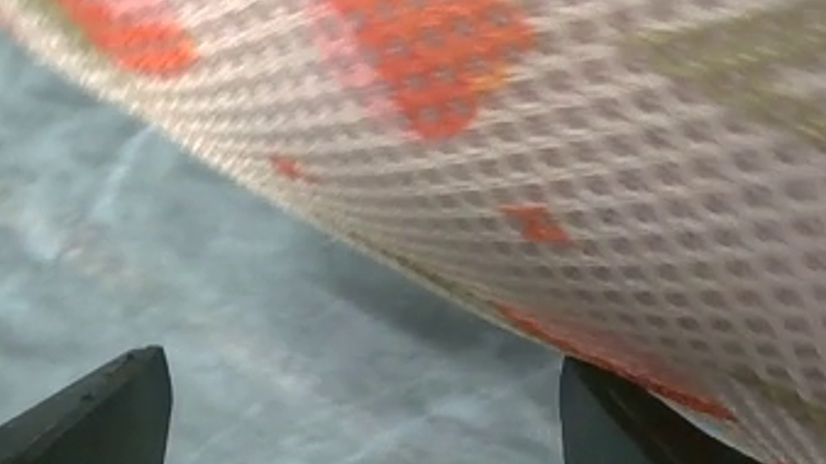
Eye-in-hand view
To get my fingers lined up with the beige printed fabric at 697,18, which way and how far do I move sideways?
0.037 m right
